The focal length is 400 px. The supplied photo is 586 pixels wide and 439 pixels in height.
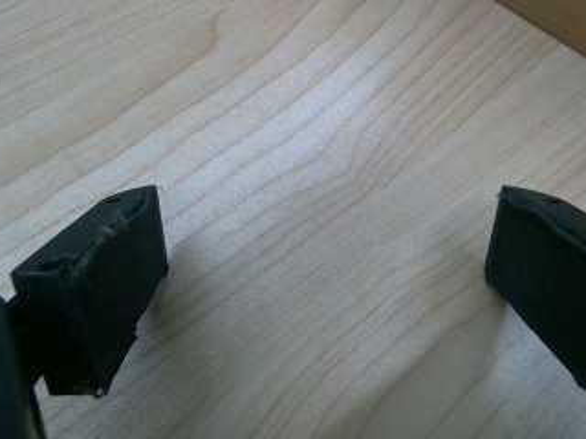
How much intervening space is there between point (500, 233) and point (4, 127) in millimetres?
137

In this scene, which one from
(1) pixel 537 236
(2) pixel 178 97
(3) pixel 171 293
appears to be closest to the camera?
(1) pixel 537 236

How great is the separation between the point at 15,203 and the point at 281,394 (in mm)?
86

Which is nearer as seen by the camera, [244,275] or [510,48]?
[244,275]

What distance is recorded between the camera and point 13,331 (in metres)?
0.058

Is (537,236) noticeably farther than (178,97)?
No

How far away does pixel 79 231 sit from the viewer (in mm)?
71

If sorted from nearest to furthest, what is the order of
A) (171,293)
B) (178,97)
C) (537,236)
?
(537,236), (171,293), (178,97)

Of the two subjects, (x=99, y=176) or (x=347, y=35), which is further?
(x=347, y=35)

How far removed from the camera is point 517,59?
12.7cm

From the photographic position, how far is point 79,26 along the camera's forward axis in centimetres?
13.5

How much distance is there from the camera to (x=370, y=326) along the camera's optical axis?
0.094 metres

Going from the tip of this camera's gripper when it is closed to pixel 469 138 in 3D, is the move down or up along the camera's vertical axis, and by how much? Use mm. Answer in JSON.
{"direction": "up", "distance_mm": 26}

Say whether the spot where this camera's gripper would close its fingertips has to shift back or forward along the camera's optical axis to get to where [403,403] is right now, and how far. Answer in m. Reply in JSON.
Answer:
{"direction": "back", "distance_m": 0.024}

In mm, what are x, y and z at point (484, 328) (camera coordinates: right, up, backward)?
(46, -26, -93)

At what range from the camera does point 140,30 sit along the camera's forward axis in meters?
0.134

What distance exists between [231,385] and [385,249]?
49mm

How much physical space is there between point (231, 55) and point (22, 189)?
73 millimetres

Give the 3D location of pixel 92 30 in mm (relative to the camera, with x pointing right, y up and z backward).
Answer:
(-67, 64, -134)

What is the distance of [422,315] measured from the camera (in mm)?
95

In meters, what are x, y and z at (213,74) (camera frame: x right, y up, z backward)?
(-0.025, 0.046, -0.126)

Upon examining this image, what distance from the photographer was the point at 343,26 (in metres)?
0.134

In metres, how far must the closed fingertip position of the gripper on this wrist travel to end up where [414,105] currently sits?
0.045

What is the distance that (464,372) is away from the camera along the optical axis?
89mm

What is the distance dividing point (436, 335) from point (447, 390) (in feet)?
0.039

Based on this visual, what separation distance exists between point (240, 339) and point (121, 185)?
0.054 metres

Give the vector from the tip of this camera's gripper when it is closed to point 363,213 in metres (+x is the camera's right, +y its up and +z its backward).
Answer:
(0.007, 0.004, 0.006)
